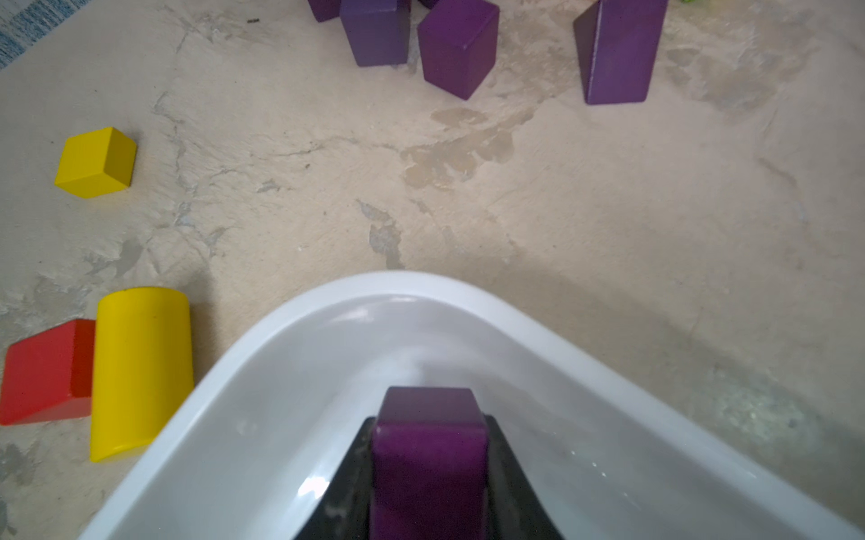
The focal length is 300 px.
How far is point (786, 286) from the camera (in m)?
0.12
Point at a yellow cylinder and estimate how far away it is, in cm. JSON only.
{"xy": [142, 349], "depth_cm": 11.7}
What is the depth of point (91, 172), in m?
0.16
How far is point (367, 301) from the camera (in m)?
0.07
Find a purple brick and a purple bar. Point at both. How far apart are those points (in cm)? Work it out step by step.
Purple brick: at (430, 435), depth ≈ 7.8 cm
Purple bar: at (457, 32), depth ≈ 14.2 cm
Offset across the image ≈ 14.4 cm
Depth offset = 14.2 - 7.8 = 6.4 cm
Total distance = √(offset across the image² + depth offset²) = √(14.4² + 6.4²) = 15.8 cm
